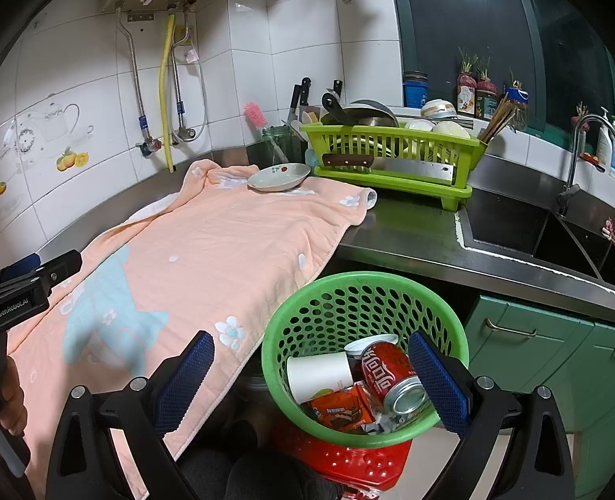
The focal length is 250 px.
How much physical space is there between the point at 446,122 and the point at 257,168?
565mm

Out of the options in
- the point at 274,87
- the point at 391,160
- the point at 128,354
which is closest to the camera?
the point at 128,354

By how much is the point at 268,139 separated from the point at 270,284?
0.586m

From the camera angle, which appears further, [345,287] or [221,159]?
[221,159]

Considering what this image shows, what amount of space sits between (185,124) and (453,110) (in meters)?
0.821

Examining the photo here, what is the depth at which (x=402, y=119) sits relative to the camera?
0.554 m

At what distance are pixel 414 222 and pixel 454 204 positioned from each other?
13.4cm

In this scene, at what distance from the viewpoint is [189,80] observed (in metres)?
0.616

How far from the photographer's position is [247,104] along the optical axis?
0.677 meters

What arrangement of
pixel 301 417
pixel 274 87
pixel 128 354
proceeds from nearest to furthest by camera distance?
pixel 301 417 < pixel 128 354 < pixel 274 87

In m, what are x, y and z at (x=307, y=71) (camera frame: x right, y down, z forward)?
(-0.001, -0.651, 0.722)

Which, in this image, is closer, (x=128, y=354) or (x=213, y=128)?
(x=128, y=354)

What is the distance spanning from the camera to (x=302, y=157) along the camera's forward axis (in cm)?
79.2

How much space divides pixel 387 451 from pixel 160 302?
486 millimetres

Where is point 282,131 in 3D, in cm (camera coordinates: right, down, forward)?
(-8.2, -39.2, 73.8)

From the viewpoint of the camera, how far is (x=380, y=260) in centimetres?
39.9

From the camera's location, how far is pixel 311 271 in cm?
41.5

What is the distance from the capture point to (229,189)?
0.688 m

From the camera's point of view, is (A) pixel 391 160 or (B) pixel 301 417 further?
(A) pixel 391 160

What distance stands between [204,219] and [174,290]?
0.248 m

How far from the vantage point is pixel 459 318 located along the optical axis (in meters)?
0.402

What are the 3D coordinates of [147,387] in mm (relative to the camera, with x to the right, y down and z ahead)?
(-55, 46, 61)

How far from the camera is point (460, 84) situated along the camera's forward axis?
1.830 feet
